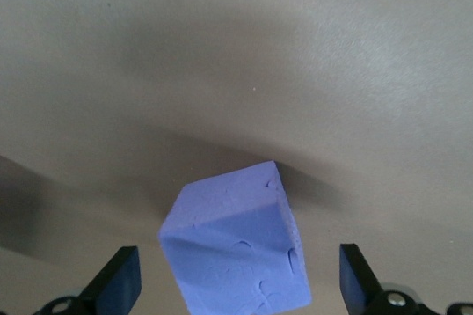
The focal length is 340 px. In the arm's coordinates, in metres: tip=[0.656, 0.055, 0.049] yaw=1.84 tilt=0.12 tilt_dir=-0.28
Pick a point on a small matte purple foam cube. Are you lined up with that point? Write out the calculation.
Small matte purple foam cube: pixel (230, 238)
Spot straight below the gripper: (240, 249)
Offset right in the image ≈ -0.003 m
Offset up in the image ≈ 0.012 m
Image right, in the arm's axes = (cos(yaw), sin(yaw)) = (cos(1.84), sin(1.84)) = (-0.266, 0.964)
Image up, in the arm's axes = (-sin(yaw), cos(yaw)) = (-0.964, -0.266)
Move = offset right · image right + offset up · image up = -0.003 · (-0.266, 0.964) + 0.012 · (-0.964, -0.266) = (-0.011, -0.006) m
New position = tip + move = (0.656, 0.055) + (-0.011, -0.006) = (0.645, 0.049) m
Distance to move = √((-0.011)² + (-0.006)²) = 0.013 m
Lined up (within 0.02 m)? 0.013 < 0.02, so yes
